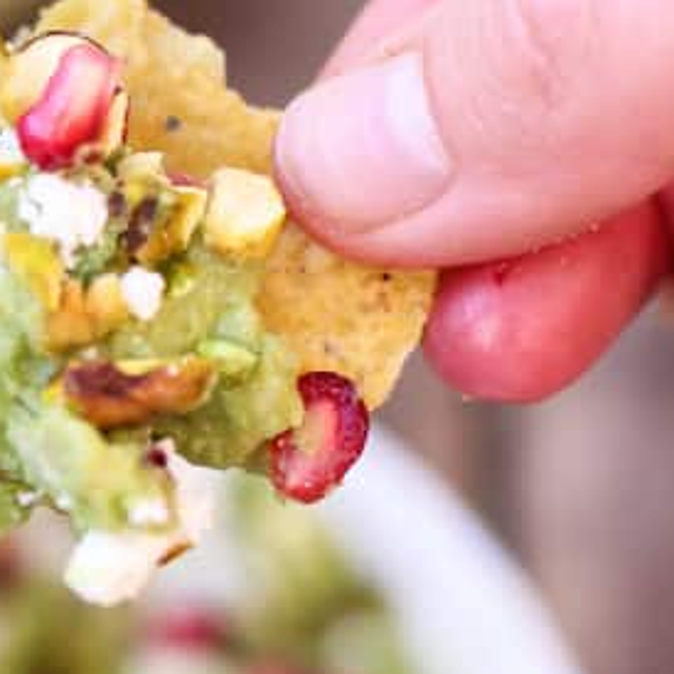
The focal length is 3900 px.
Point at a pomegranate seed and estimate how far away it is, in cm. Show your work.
Pixel: (70, 107)
Opposite edges: (35, 166), (104, 50)
Size in pixels = √((104 - 35)² + (166 - 50)²) = 135 px
Real size ≈ 1.0 cm
Distance = focal length · real size / size in pixels = 3900 · 1.0 / 135 = 28.9 cm
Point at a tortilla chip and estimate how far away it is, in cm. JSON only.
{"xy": [244, 138], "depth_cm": 31.8}
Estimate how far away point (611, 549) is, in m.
0.446
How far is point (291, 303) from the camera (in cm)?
31.5
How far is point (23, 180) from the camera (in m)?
0.295
